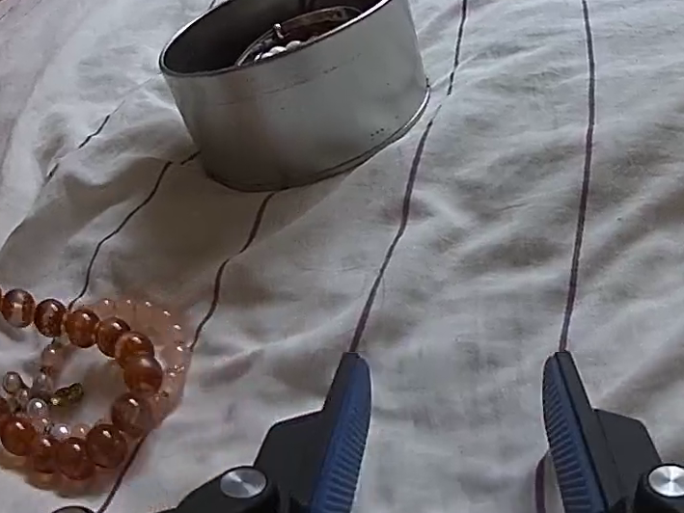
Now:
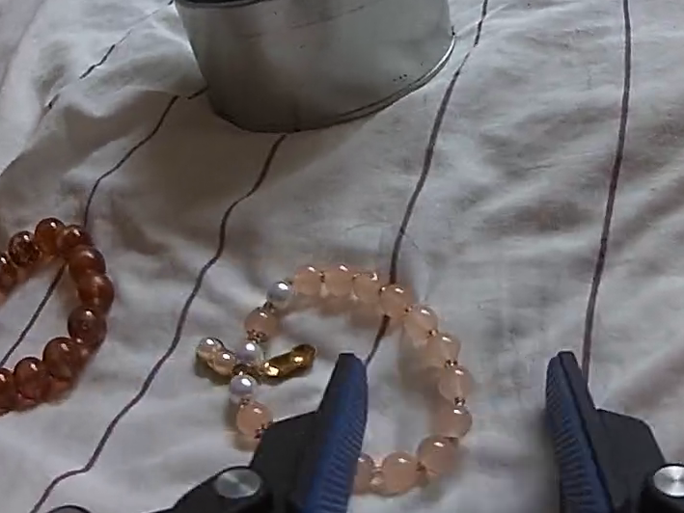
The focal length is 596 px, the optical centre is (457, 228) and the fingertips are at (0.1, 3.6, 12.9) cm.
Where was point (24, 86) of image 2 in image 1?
[26, 156]
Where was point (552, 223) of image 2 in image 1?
[524, 258]
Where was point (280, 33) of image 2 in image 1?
[263, 96]
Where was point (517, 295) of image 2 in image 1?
[493, 328]
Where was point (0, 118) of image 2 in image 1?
[4, 187]
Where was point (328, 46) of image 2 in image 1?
[309, 106]
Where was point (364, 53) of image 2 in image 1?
[343, 110]
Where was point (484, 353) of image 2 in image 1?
[464, 384]
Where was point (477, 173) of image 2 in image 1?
[452, 217]
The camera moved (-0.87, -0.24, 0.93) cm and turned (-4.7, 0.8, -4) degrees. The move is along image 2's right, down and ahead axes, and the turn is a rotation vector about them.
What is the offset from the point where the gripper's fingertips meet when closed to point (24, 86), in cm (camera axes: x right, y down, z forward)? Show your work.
Match in image 1: (26, 156)
Lens distortion: too large to triangulate
Estimated depth: about 19.7 cm
Right of the camera: about -18.2 cm
Down from the camera: about -6.0 cm
From the fingertips = (right, down, depth) - fingertips = (-18.2, -6.0, 19.7) - (0.1, 3.6, 12.9) = (-18.3, -9.6, 6.8) cm
Between the fingers? no
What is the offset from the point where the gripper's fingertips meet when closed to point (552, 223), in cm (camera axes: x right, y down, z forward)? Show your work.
Match in image 1: (524, 258)
Lens distortion: small
With the camera's turn undone = (524, 258) rotated by (4.7, -0.8, 4) degrees = (515, 213)
Shift in x = 515 - 552 = -37 px
Pixels from centre = 515 - 457 = 58 px
Depth = (focal length * move right - pixels from centre * move ahead) / shift = (596 * (-0.87) - 58 * 0.93) / (-37) = (-518.52 - 53.94) / (-37) = -572.46 / (-37) = 15.5 cm
Right of the camera = (x - centre x) * depth / focal length = (552 - 457) * 15.5 / 596 = 2.5 cm
Down from the camera = (y - centre y) * depth / focal length = (223 - 228) * 15.5 / 596 = -0.1 cm
From the fingertips = (right, down, depth) - fingertips = (2.5, -0.1, 15.5) - (0.1, 3.6, 12.9) = (2.4, -3.7, 2.6) cm
Between the fingers? no
